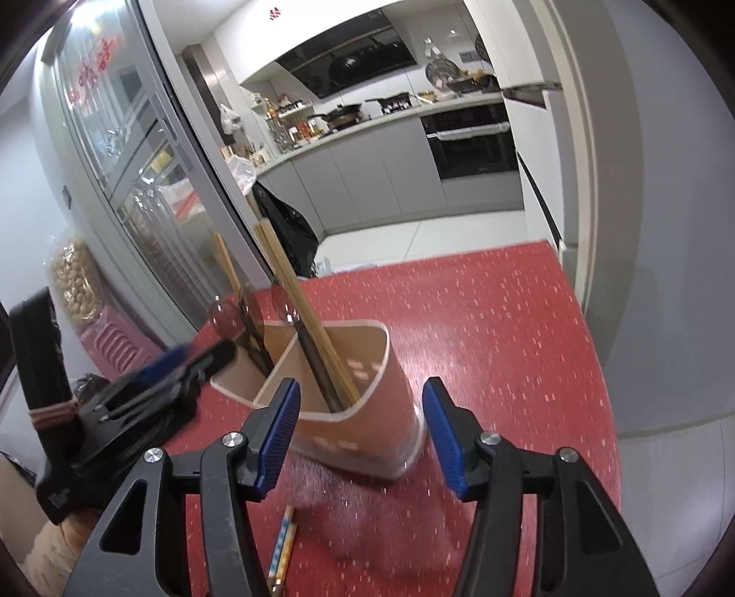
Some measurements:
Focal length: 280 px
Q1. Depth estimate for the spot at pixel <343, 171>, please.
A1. 1.855 meters

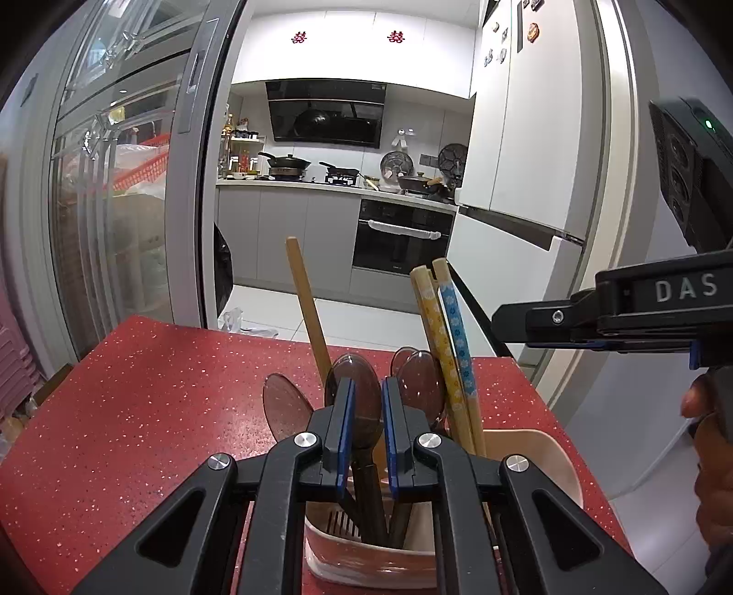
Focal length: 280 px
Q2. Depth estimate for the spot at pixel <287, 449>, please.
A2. 0.074 meters

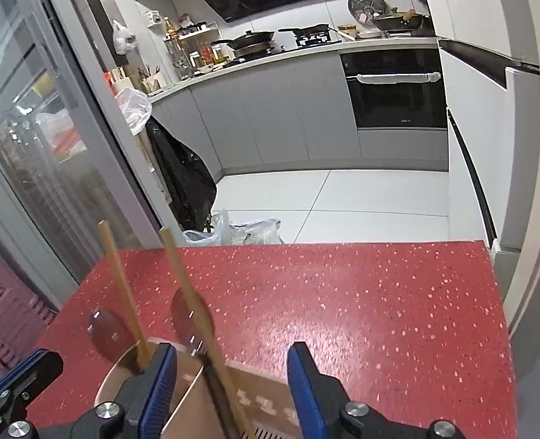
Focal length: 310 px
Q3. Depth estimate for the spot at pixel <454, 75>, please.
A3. 0.702 meters

